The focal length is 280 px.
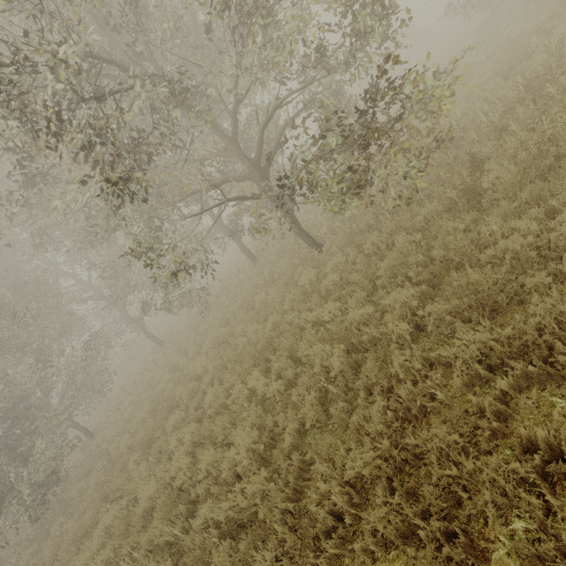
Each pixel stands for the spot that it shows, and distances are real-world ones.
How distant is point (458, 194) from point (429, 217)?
0.68 metres

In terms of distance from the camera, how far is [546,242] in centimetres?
388

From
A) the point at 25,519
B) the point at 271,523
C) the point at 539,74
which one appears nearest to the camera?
the point at 271,523

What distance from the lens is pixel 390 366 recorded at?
4.07 meters

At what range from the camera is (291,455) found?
4.38 metres

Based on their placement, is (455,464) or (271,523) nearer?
(455,464)

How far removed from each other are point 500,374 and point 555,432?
1.04 metres

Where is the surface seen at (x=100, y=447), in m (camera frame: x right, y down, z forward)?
(-8.95, 8.04, 13.87)

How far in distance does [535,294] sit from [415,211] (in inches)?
144

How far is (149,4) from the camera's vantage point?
5.51 metres

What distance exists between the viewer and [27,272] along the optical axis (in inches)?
525

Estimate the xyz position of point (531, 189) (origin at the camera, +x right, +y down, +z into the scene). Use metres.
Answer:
(3.86, -1.44, 4.38)

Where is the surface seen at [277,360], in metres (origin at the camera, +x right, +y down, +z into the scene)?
(-0.14, 1.92, 7.04)

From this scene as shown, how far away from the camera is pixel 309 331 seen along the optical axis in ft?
21.8

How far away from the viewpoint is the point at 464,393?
3512 millimetres

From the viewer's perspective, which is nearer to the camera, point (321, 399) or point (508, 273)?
point (508, 273)

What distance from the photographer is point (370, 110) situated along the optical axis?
21.7 m

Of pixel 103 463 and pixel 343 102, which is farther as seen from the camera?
pixel 103 463

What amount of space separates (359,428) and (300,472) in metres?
1.20

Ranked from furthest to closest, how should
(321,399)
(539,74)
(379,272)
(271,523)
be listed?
1. (539,74)
2. (379,272)
3. (321,399)
4. (271,523)

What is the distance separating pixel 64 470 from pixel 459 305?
1543 cm

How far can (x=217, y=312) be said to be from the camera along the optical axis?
1326 cm

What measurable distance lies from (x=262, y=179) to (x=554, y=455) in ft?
27.7
